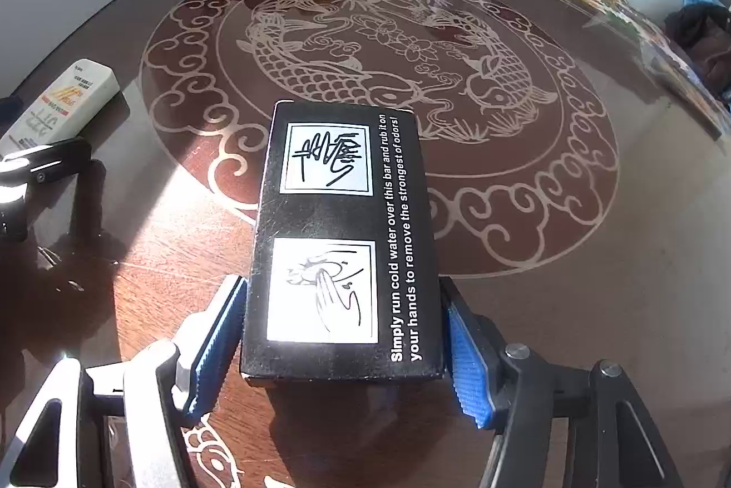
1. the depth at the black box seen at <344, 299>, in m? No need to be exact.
0.09 m
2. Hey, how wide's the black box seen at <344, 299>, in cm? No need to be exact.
6 cm
